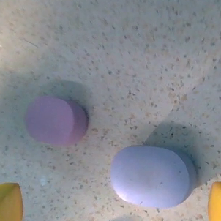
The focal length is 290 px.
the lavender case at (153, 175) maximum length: 0.06 m
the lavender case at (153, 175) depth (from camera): 0.19 m
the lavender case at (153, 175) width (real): 0.04 m
